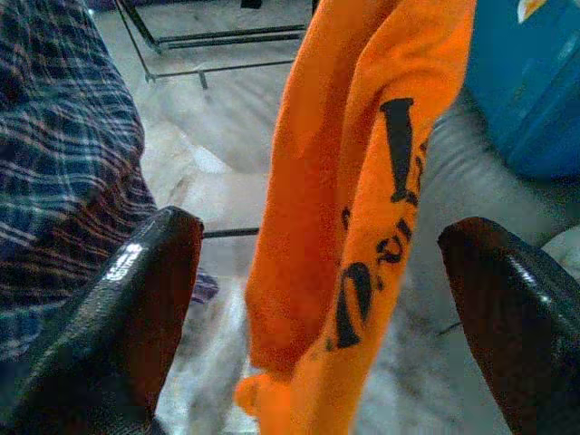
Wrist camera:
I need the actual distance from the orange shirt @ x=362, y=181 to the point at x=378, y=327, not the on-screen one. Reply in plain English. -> That's roughly 3.7 cm.
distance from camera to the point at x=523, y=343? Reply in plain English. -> Roughly 6.7 cm from the viewpoint.
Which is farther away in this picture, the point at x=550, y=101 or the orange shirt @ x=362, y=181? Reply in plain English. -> The farther one is the point at x=550, y=101.
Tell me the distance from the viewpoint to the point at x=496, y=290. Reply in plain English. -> About 7.5 cm from the camera.
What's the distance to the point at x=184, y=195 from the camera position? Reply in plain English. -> That's 97.6 cm.
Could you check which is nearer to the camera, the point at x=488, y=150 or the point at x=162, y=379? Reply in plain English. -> That would be the point at x=162, y=379.
